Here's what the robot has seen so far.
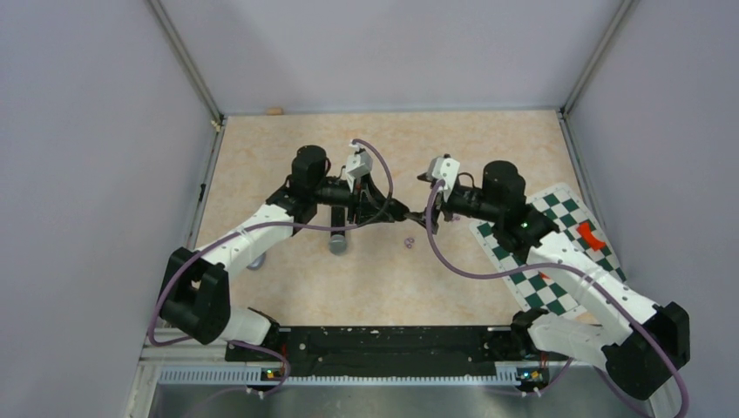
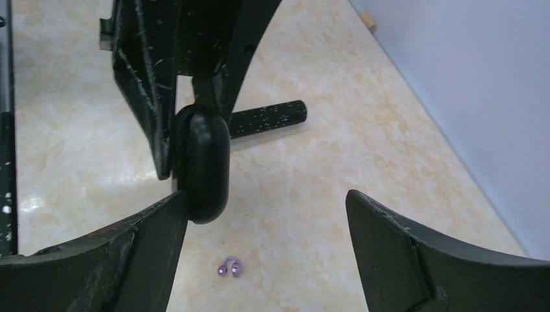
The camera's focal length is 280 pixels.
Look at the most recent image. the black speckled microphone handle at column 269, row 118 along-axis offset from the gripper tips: 0.259 meters.
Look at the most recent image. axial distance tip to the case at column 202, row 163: 0.011 meters.
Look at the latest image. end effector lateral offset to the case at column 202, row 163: 0.033 meters to the left.
